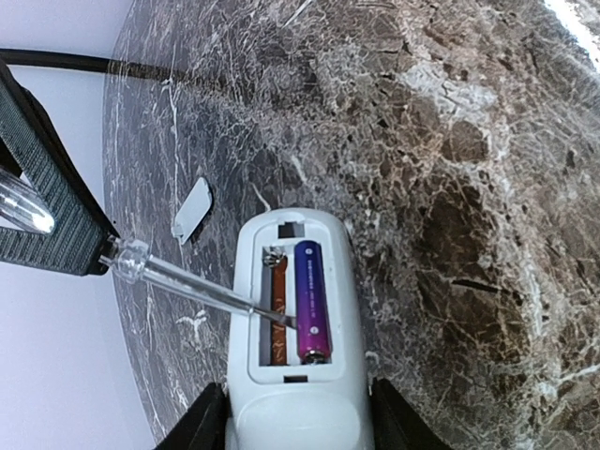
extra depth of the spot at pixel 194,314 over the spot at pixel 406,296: 14 centimeters
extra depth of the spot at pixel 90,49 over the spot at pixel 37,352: 22 centimeters
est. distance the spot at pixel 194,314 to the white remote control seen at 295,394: 20 centimeters
